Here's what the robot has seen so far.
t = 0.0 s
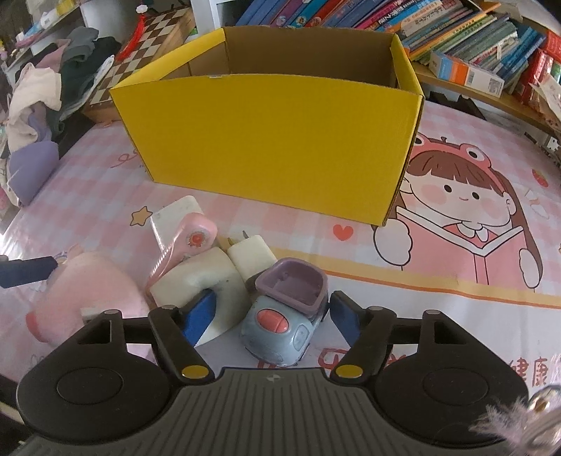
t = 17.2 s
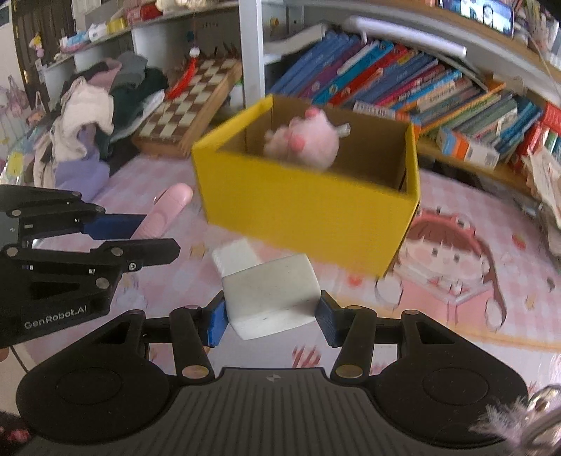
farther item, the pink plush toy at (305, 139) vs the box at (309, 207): the pink plush toy
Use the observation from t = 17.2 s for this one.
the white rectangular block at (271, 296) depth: 12 cm
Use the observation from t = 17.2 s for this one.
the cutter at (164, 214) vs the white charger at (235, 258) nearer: the cutter
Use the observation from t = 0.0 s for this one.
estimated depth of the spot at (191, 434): 4 cm
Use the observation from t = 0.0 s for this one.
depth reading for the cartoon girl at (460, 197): 22 cm
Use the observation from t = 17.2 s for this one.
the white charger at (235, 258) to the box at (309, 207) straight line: 9 cm
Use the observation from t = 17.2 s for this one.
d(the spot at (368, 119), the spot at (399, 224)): 22 cm
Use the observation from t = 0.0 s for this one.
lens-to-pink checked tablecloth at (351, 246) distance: 20 cm
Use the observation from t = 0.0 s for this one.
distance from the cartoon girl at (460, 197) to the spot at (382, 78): 18 cm
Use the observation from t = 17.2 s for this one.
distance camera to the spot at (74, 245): 32 cm
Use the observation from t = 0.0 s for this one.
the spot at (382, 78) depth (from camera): 27 cm
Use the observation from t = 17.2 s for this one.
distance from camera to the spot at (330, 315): 10 cm
